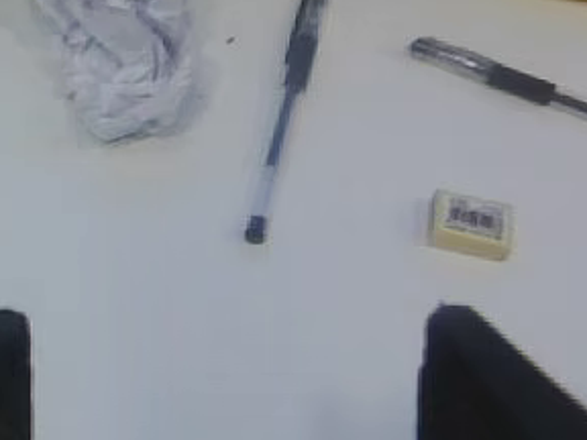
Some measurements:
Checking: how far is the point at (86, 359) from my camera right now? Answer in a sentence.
The point at (86, 359) sits 36.7 cm from the camera.

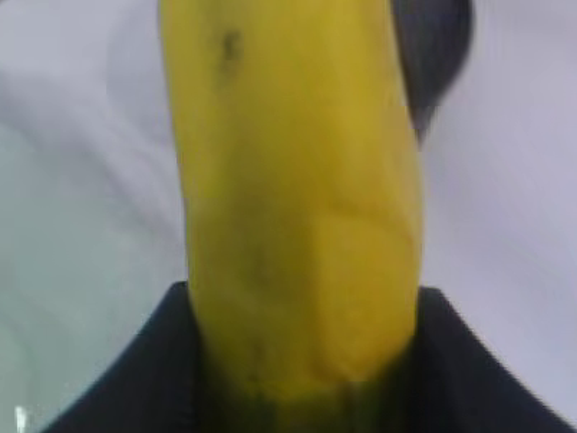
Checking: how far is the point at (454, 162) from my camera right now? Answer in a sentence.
The point at (454, 162) sits 31.6 cm from the camera.

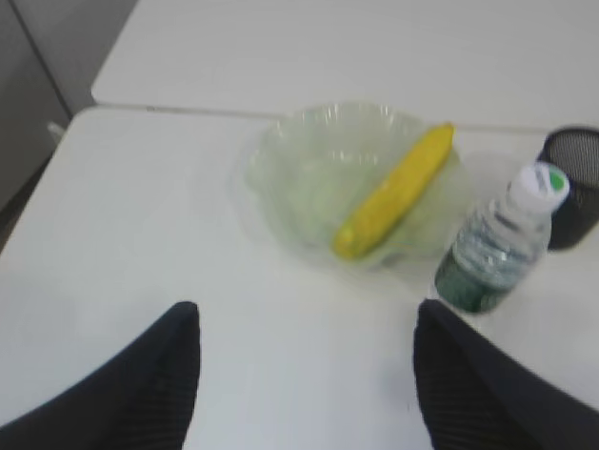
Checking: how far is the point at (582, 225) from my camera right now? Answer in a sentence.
The point at (582, 225) sits 43.7 cm from the camera.

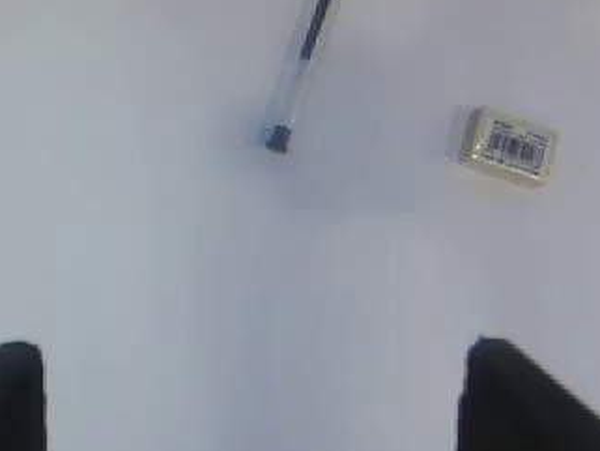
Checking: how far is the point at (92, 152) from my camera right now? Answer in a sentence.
The point at (92, 152) sits 32.7 cm from the camera.

